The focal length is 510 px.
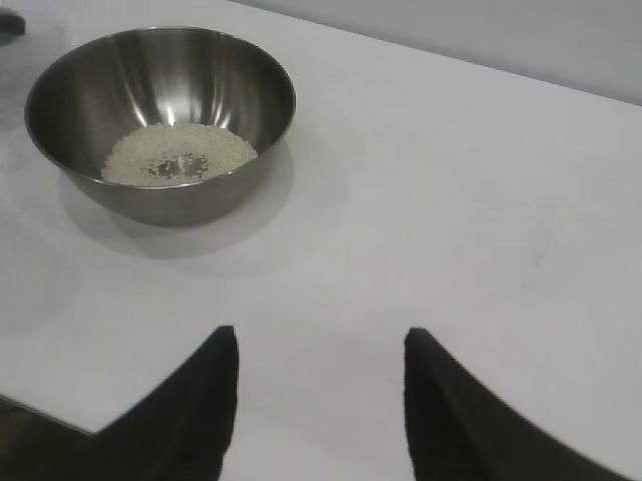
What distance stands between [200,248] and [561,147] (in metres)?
0.41

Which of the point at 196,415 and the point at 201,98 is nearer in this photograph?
the point at 196,415

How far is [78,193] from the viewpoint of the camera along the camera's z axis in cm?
48.4

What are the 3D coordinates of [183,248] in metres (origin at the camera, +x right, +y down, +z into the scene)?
(-0.124, 0.016, 0.451)

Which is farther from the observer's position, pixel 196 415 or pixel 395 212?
pixel 395 212

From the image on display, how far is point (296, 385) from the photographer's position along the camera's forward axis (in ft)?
1.24

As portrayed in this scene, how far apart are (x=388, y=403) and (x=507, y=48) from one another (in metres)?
0.51

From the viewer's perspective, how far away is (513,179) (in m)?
0.54

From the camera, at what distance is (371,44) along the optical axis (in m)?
0.70

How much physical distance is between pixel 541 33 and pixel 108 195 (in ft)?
1.81

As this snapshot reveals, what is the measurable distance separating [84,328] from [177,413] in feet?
1.16

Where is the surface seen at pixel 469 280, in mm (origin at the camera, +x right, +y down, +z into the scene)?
(127, 44, 449)

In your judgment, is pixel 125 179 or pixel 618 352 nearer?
pixel 618 352

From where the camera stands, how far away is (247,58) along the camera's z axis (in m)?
0.51

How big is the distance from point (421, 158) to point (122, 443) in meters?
0.51

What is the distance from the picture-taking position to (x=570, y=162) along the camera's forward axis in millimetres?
561

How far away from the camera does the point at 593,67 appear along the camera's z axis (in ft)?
2.14

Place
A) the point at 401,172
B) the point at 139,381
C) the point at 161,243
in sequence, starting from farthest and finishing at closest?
1. the point at 401,172
2. the point at 161,243
3. the point at 139,381

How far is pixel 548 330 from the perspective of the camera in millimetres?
421

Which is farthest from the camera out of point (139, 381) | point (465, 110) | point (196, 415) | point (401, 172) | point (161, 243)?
point (465, 110)

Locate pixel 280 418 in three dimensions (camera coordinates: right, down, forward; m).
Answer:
(-0.031, 0.132, 0.361)

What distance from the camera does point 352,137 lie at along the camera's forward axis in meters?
0.57

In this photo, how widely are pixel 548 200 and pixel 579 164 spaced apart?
7.7 centimetres
